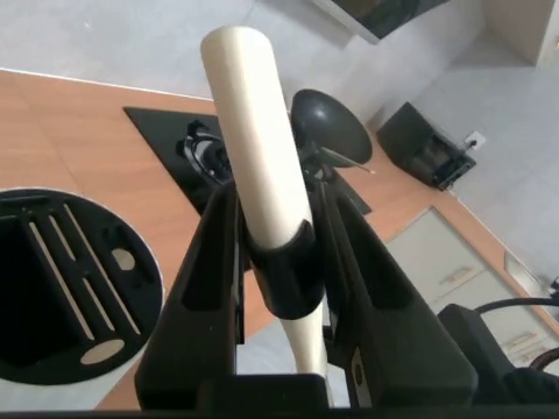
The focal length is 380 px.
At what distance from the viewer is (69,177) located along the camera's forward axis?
54.5 cm

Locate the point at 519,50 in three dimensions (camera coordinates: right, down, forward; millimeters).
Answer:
(1165, -773, 1921)

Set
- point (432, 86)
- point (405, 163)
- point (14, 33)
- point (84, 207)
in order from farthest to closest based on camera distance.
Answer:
point (432, 86) → point (405, 163) → point (14, 33) → point (84, 207)

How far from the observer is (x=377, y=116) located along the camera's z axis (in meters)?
1.959

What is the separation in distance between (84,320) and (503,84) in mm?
2094

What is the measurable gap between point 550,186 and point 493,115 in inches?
15.88

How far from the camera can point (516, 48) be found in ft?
6.320

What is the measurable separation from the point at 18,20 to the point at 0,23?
0.088ft

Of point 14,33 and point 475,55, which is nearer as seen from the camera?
point 14,33

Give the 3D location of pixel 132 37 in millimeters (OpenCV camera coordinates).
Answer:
(-299, -348, 747)

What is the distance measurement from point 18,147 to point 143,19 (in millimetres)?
333

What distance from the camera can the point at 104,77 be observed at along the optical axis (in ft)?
2.540

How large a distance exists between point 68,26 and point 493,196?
1810 millimetres

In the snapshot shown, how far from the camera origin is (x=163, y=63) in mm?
848

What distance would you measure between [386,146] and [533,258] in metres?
0.824

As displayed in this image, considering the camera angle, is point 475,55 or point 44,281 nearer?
point 44,281

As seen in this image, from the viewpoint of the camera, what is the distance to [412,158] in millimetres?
1658

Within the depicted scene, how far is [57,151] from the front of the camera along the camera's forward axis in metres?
0.563

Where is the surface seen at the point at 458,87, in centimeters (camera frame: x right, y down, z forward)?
(86.4, -59.1, 190.5)

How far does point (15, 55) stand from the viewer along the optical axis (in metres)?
0.616

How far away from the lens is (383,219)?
1189 millimetres

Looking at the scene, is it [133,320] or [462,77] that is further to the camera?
[462,77]

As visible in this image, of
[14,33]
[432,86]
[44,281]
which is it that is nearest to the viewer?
[44,281]
